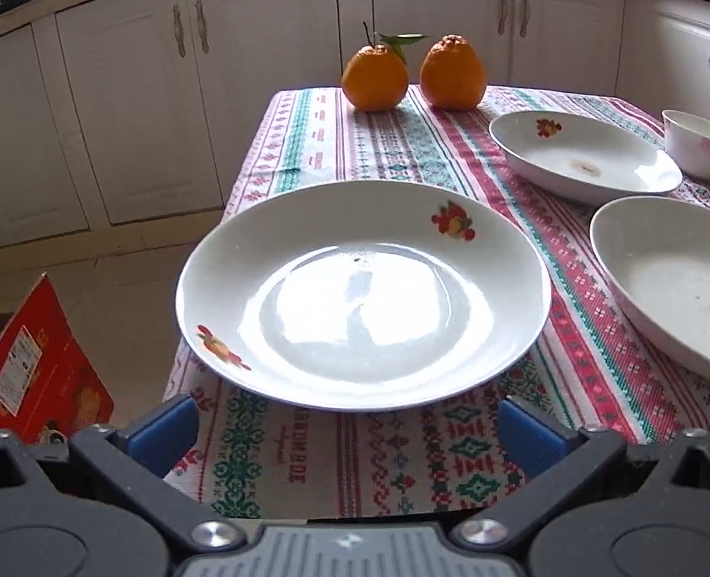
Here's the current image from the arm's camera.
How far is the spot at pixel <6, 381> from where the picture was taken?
Depth: 52.1 cm.
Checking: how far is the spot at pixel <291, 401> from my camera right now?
15.5 cm or so.
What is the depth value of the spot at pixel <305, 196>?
The depth is 27.9 cm.
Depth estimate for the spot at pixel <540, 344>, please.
Approximately 21.5 cm.
